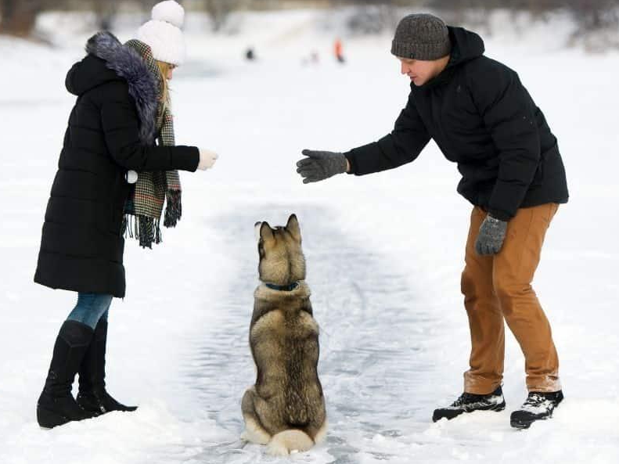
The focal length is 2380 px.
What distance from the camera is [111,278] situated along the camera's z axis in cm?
1002

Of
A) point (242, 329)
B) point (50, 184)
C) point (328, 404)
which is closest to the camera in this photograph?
point (328, 404)

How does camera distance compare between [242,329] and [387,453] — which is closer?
[387,453]

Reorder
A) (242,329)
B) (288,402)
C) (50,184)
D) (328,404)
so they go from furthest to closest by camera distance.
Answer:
(50,184) → (242,329) → (328,404) → (288,402)

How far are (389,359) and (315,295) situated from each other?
3134mm

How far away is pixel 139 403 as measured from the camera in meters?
11.4

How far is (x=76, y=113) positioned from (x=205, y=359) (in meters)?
3.55

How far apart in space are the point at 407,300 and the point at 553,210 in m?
5.84

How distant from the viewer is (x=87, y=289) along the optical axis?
987 cm

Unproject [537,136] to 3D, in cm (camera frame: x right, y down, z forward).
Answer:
(94, -39, 984)

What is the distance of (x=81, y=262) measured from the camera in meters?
9.84

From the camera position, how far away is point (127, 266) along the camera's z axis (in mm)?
18690

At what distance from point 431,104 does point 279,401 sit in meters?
1.62

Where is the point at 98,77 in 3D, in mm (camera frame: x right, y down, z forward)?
(-852, -621, 9583)

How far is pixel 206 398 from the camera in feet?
38.2

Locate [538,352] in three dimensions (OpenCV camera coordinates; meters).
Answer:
(0.99, 0.52, 10.29)

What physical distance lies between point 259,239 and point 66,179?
86cm

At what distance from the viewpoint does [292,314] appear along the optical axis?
31.9ft

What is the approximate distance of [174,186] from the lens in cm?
1035

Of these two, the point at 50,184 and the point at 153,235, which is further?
the point at 50,184

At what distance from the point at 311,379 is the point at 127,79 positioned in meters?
1.42

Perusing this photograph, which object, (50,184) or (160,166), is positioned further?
(50,184)

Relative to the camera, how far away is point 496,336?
1096cm
